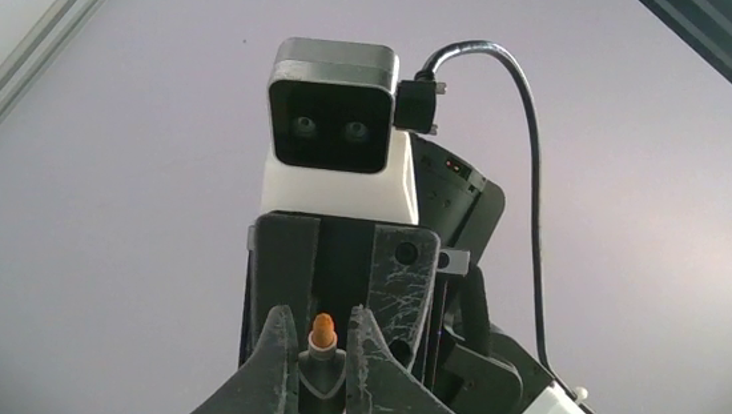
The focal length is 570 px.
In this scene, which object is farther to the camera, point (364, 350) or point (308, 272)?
point (308, 272)

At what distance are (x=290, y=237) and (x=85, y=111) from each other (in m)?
0.649

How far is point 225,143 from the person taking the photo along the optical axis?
0.733 metres

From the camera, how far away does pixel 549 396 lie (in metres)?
0.306

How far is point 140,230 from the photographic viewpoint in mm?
722

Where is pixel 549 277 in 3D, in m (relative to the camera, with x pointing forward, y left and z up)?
(0.741, -0.233, -0.092)

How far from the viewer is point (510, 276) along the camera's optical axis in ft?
2.427

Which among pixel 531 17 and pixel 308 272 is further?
pixel 531 17

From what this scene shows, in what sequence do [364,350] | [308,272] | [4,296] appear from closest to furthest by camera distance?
[364,350]
[308,272]
[4,296]

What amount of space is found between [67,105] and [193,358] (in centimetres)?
36.4

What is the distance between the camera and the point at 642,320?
0.745 meters

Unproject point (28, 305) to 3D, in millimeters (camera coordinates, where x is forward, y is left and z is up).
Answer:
(707, 439, -127)

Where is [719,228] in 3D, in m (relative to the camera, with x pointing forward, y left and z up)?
(0.755, -0.451, -0.029)

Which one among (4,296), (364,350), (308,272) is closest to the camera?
(364,350)

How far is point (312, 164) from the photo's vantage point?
0.206 metres

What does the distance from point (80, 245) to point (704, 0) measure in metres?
1.590

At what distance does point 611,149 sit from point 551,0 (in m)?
0.203

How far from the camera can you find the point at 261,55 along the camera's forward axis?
0.739m

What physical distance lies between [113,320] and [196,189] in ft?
0.659

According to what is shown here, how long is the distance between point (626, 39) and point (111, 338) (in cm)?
76.3

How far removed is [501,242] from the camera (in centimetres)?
74.1

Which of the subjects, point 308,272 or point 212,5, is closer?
point 308,272

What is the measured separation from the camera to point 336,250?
7.50 inches
